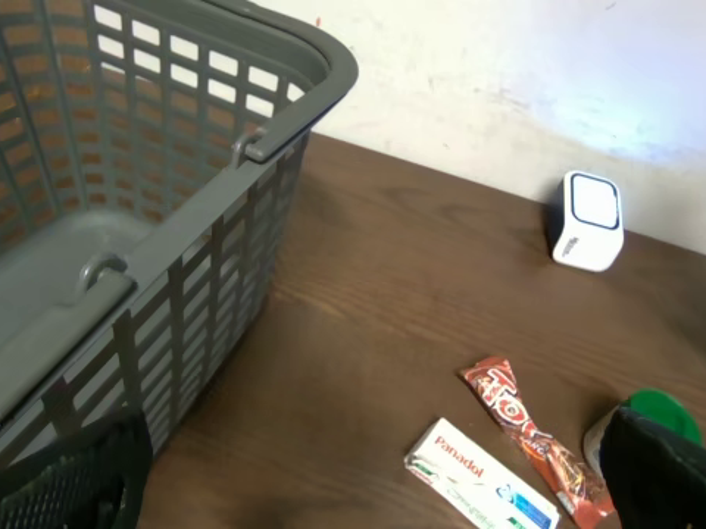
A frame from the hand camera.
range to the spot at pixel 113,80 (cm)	40.9
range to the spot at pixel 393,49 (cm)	65.9
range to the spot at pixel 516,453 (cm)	45.0
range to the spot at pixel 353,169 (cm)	71.5
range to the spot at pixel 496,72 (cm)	64.6
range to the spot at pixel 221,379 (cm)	44.5
